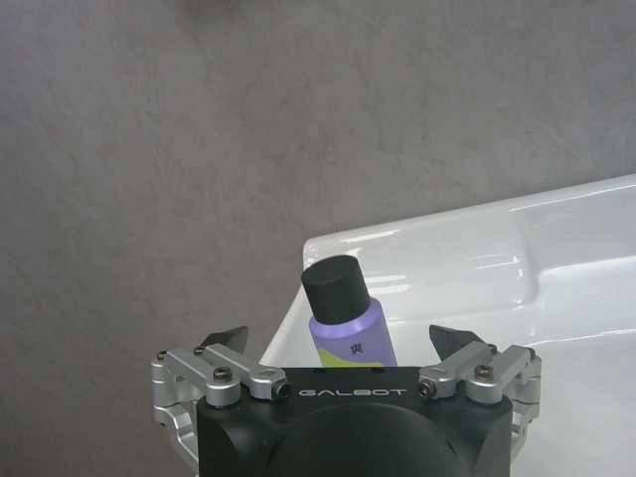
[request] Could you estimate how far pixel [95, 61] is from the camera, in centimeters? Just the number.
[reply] 38.2
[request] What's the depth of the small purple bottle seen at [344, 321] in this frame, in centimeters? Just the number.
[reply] 20.3
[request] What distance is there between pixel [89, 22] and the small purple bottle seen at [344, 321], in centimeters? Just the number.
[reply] 38.0
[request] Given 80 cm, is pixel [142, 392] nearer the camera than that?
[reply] Yes.
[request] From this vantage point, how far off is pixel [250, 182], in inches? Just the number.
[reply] 15.7
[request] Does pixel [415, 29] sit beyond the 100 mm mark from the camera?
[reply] Yes.
